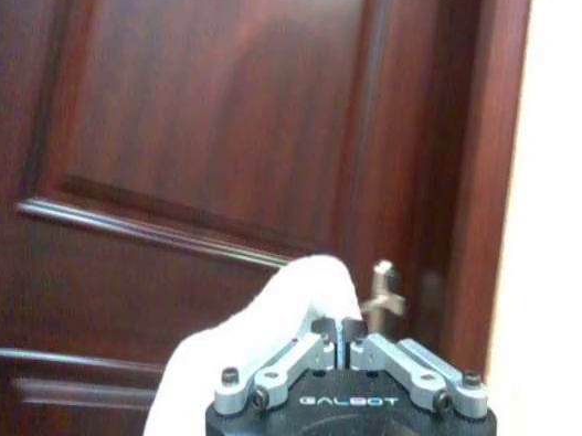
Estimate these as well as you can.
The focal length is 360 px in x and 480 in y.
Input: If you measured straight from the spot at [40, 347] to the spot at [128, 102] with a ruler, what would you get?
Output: About 237 millimeters.
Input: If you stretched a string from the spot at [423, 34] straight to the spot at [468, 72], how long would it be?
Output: About 88 millimeters.
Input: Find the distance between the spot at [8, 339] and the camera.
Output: About 420 millimeters.
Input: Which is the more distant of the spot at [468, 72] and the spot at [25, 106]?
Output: The spot at [468, 72].
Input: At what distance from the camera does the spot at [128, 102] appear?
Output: About 474 millimeters.
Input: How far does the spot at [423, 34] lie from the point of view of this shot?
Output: About 570 millimeters.
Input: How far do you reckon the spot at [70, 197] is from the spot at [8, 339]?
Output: About 131 millimeters.
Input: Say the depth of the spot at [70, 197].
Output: About 455 millimeters.
